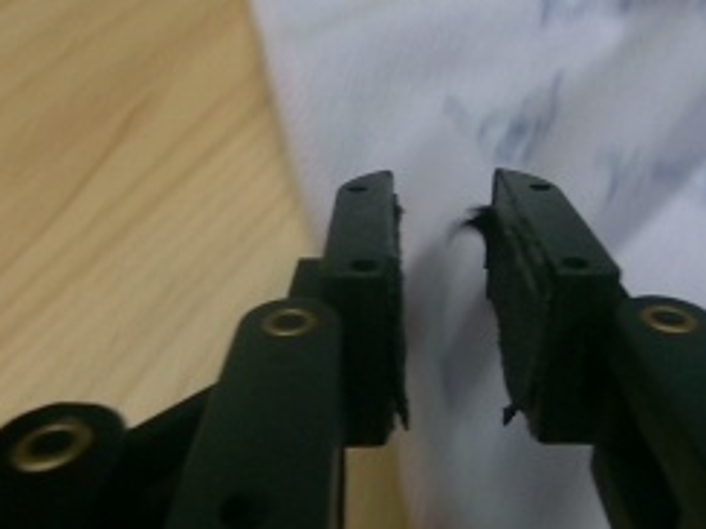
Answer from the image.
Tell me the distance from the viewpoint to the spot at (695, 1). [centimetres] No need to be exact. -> 14
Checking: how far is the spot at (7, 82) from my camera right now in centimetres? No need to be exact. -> 16
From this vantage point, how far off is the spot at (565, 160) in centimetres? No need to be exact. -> 12
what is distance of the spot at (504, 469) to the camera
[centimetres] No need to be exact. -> 10
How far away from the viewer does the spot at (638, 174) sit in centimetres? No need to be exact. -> 12
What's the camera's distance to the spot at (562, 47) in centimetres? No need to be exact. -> 14
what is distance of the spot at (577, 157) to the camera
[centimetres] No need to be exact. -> 12
